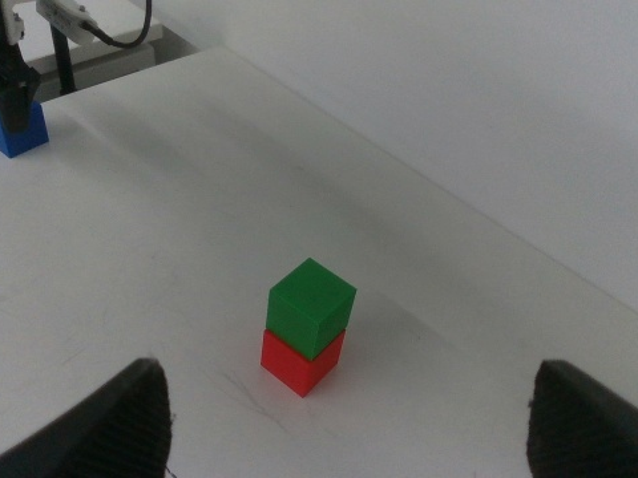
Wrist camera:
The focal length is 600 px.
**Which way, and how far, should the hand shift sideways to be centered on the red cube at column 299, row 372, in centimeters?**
3 centimeters to the left, approximately.

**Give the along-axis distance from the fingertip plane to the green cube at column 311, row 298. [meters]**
About 0.32 meters, forward only.

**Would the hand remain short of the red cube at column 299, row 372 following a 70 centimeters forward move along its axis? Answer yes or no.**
No.

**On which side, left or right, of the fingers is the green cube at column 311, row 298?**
My answer: left.

